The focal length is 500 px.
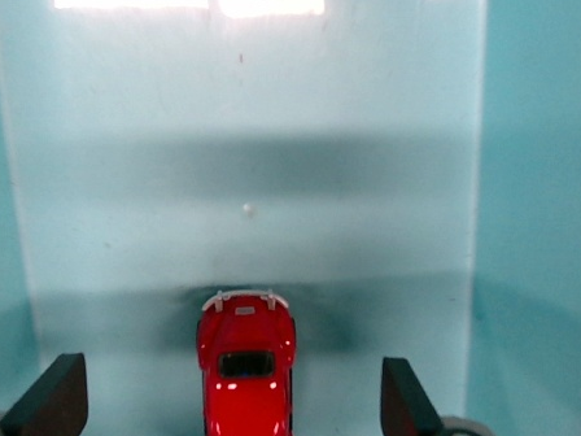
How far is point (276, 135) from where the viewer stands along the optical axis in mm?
229

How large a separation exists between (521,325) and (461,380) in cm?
6.9

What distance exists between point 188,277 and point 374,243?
0.091 metres

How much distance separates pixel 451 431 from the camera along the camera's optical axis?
0.113 m

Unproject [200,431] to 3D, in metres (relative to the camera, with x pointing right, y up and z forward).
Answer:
(-0.048, -0.112, 0.268)

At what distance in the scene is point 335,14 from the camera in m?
0.216

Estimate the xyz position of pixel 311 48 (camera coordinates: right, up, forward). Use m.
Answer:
(0.009, 0.075, 0.219)

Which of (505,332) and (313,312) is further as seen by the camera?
(313,312)

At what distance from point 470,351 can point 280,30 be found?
18.2 cm

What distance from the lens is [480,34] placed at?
223 millimetres

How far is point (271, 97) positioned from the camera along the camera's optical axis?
224 millimetres

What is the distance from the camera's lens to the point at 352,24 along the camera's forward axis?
21.8 centimetres

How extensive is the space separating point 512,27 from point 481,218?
0.282 feet

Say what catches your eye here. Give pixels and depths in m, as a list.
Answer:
- box wall [554, 134]: 0.186 m
- toy [245, 406]: 0.207 m

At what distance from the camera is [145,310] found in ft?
0.811

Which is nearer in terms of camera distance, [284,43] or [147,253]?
[284,43]

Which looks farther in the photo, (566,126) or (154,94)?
(154,94)

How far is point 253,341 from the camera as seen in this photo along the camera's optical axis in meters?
0.215
